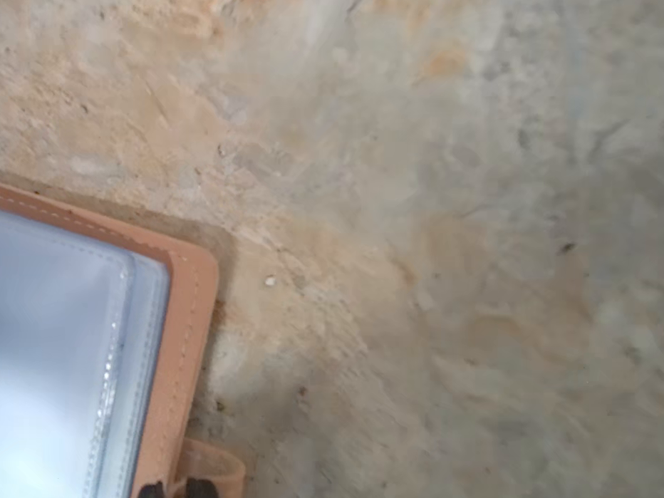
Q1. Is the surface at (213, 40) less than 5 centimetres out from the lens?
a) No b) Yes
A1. a)

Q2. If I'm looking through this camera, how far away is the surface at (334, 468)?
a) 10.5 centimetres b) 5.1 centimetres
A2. a)

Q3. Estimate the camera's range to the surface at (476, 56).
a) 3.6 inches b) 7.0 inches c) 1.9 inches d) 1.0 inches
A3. a)

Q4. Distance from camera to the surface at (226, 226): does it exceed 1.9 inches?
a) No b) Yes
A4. b)

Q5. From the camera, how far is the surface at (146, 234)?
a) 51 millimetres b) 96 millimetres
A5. b)

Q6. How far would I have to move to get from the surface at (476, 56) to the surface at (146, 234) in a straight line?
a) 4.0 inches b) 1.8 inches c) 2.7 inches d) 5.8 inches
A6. c)

